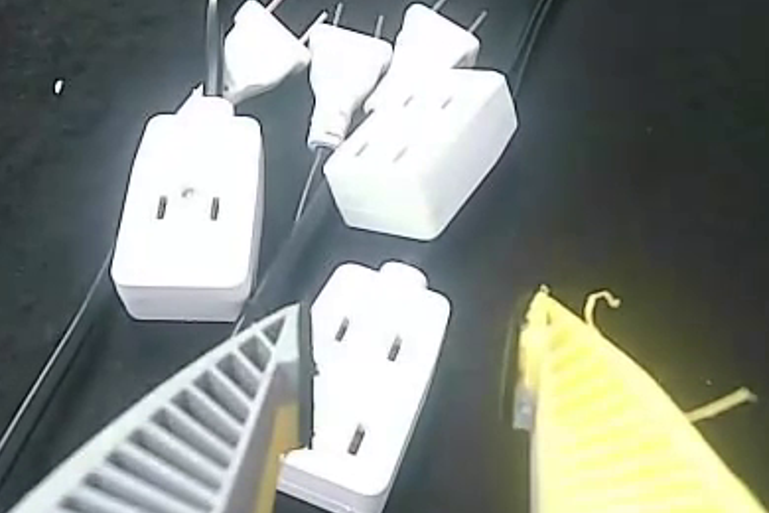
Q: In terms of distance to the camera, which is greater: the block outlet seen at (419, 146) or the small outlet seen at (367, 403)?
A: block outlet
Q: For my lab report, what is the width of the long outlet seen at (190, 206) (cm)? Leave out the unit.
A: 3.1
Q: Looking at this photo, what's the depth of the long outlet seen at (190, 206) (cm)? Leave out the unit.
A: 20.3
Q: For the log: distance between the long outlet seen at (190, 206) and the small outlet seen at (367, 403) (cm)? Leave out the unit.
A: 6.2
